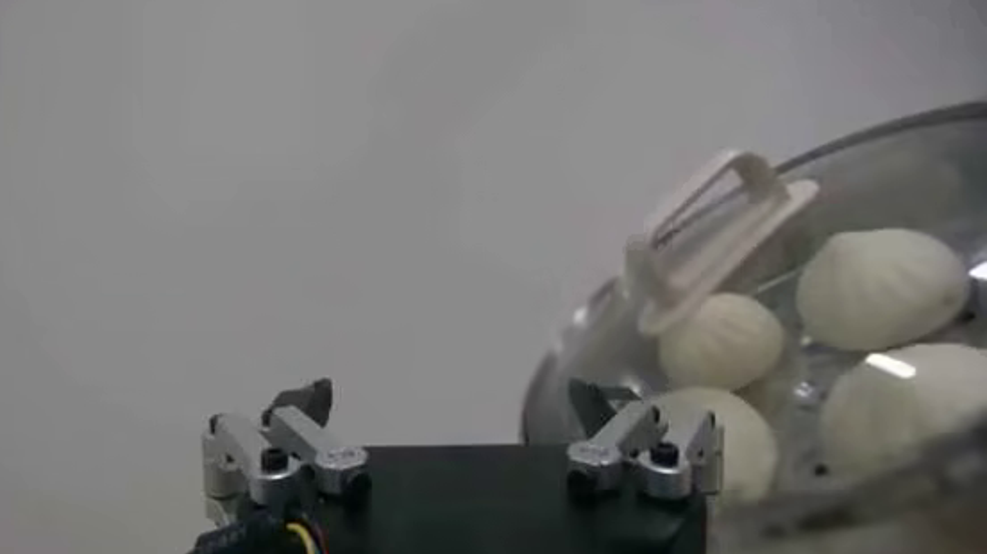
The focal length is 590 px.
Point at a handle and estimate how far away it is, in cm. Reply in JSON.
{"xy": [674, 286], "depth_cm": 31.1}
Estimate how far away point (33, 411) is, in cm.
53.7
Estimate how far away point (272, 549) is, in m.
0.128
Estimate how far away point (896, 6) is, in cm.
71.3
